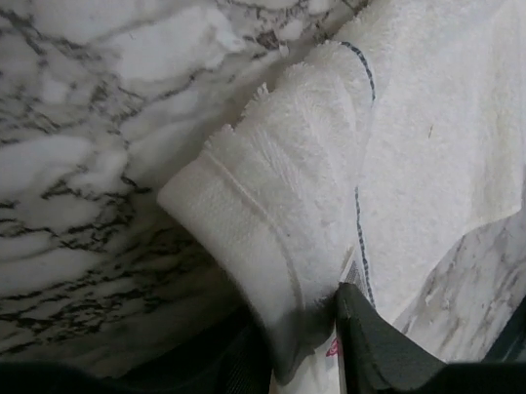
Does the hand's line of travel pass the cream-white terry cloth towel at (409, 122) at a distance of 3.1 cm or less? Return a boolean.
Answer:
False
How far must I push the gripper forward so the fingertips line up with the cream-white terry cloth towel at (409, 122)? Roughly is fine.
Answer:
3 in
